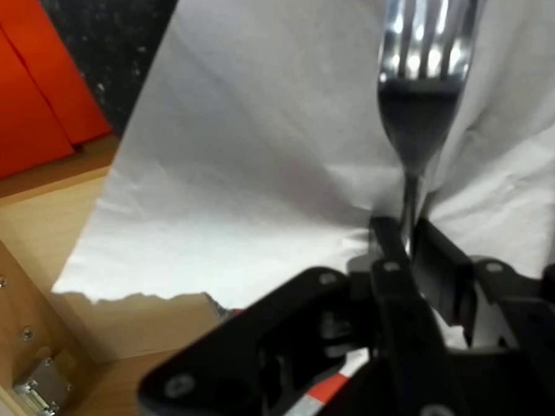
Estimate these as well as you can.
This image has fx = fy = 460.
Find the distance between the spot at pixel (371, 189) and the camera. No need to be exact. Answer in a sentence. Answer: The depth is 161 mm.
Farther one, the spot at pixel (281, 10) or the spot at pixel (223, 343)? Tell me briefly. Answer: The spot at pixel (281, 10), I'd say.
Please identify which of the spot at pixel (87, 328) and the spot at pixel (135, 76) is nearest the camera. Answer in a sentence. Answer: That would be the spot at pixel (135, 76).
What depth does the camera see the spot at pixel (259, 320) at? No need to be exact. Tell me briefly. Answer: Roughly 103 mm from the viewpoint.
